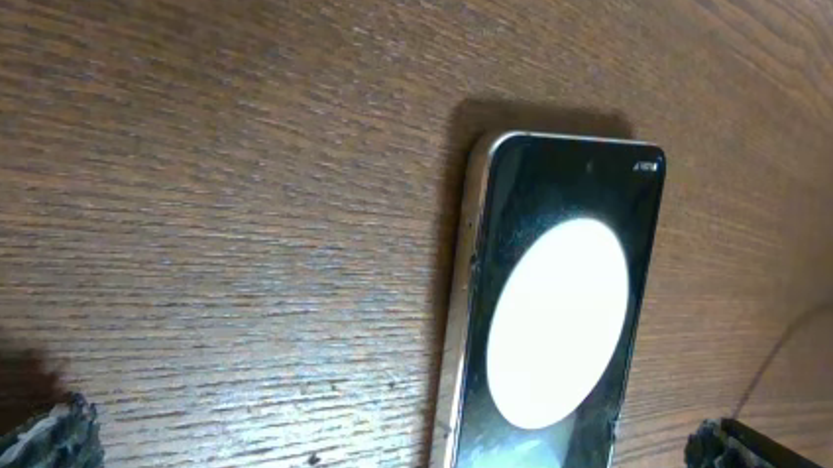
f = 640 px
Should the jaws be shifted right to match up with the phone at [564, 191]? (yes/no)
yes

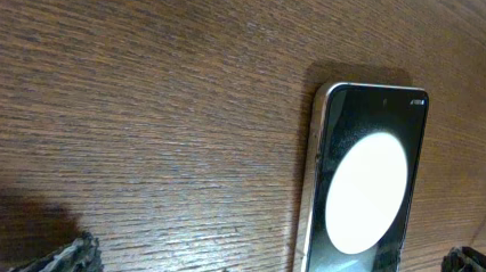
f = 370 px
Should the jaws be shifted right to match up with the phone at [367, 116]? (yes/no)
yes

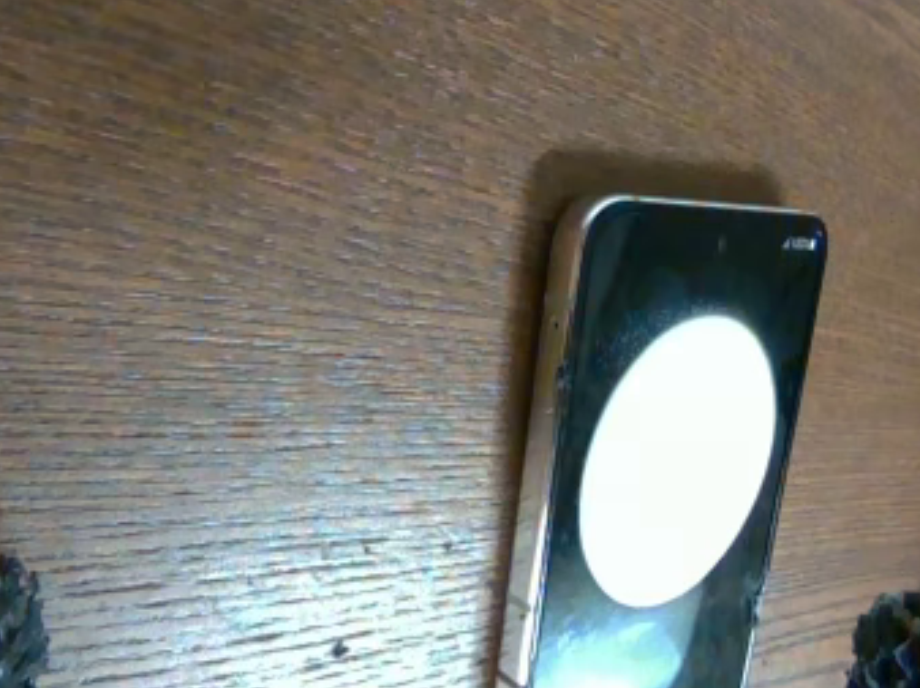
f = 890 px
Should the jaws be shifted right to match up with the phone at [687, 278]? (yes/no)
yes

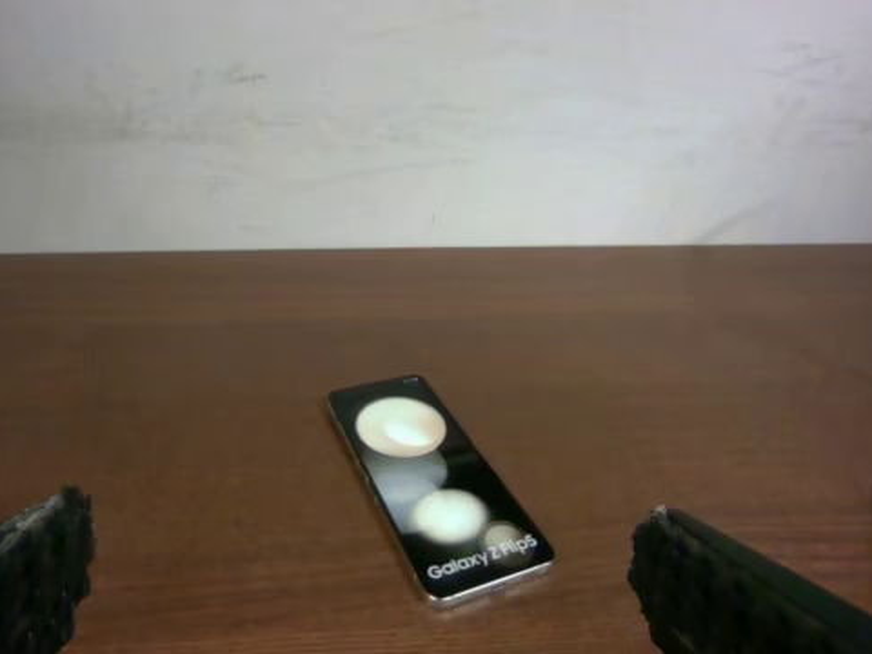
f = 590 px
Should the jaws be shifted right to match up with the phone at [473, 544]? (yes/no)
yes

